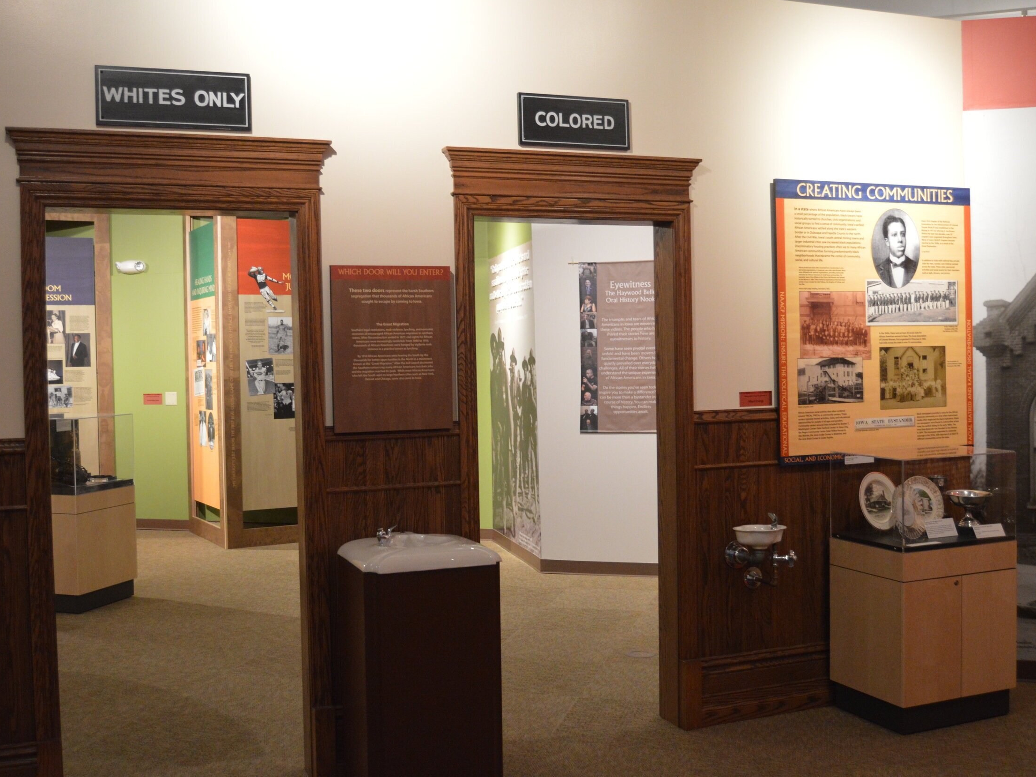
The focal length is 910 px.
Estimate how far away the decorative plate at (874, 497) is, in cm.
438.3
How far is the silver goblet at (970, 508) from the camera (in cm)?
439.1
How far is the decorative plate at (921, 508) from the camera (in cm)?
424.2
